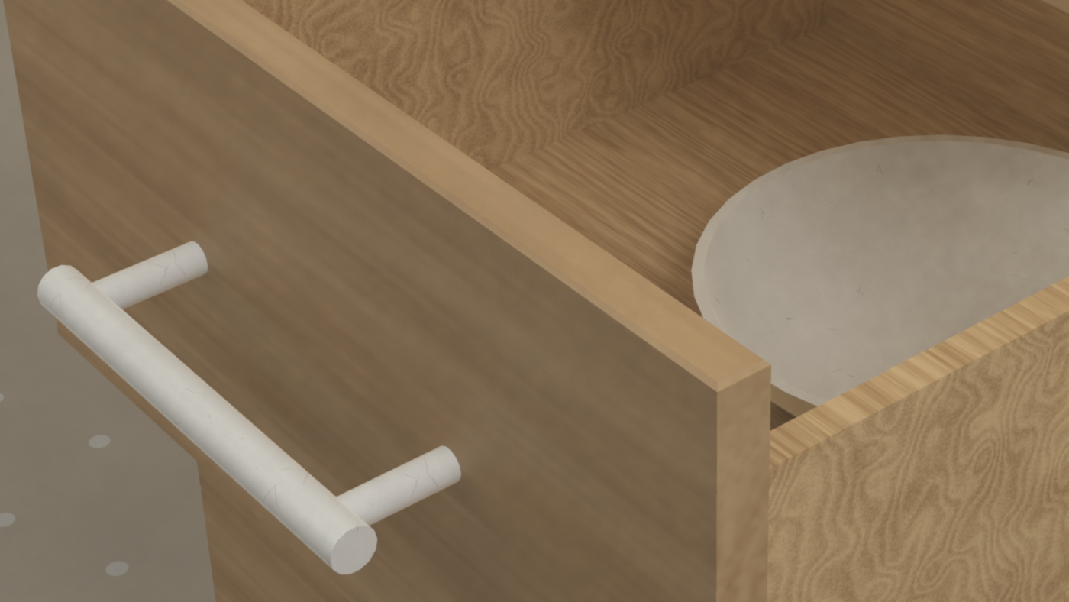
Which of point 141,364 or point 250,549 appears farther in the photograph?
point 250,549

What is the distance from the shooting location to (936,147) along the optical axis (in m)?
0.72

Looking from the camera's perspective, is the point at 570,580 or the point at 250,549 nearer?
the point at 570,580

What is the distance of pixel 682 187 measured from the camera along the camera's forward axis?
0.76 meters

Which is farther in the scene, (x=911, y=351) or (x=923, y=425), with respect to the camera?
(x=911, y=351)

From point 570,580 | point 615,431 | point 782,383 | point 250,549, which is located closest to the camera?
point 615,431

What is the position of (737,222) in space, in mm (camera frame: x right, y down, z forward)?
(51, -20, 694)

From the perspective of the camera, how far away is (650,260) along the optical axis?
728mm

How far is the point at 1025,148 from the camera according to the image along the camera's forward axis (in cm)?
71.1

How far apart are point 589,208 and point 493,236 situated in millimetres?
248

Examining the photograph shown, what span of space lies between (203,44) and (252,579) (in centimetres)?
22.9

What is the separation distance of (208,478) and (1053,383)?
0.991 feet

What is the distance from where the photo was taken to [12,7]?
65.2 centimetres

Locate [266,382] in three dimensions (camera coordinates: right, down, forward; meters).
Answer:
(-0.060, 0.018, 0.613)

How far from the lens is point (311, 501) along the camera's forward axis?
53.7 cm

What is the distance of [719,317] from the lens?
0.67m

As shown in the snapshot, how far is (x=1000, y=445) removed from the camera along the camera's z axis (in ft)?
1.72

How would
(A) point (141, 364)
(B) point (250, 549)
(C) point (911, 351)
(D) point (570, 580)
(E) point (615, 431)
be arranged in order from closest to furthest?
(E) point (615, 431), (D) point (570, 580), (A) point (141, 364), (C) point (911, 351), (B) point (250, 549)

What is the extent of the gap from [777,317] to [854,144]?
0.187 ft

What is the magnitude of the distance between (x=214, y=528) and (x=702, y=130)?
0.583ft

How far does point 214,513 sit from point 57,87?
0.535 ft

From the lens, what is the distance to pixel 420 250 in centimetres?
52.8

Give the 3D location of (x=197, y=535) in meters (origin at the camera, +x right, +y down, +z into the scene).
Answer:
(-0.108, 0.075, 0.879)
